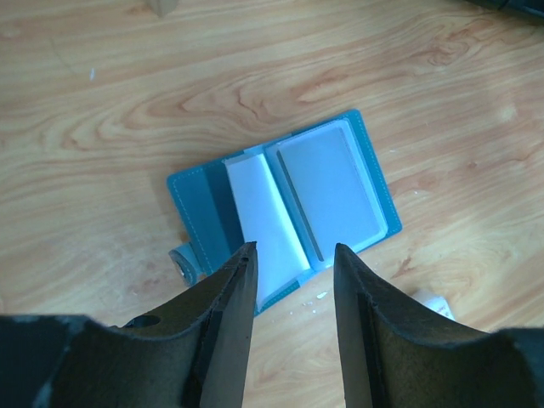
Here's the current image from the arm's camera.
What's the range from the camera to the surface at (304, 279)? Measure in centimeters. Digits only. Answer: 26.3
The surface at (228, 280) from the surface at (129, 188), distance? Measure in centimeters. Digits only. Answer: 17.0
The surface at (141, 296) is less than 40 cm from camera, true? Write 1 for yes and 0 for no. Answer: 1
